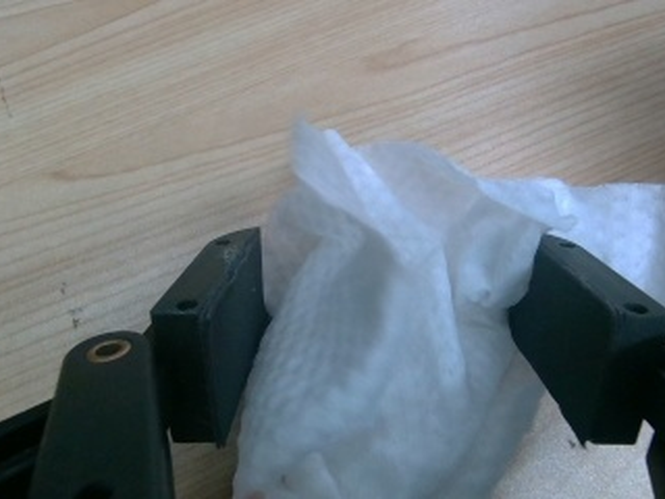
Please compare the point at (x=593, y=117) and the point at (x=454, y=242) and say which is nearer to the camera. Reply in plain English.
Depth-wise, of the point at (x=593, y=117) and the point at (x=454, y=242), the nearer is the point at (x=454, y=242).

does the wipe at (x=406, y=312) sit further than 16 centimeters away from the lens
no

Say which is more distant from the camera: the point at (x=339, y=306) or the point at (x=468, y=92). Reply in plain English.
Of the point at (x=339, y=306) and the point at (x=468, y=92), the one with the larger depth is the point at (x=468, y=92).

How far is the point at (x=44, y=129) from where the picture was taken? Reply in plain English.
The distance between the lens and the point at (x=44, y=129) is 12.4 centimeters.

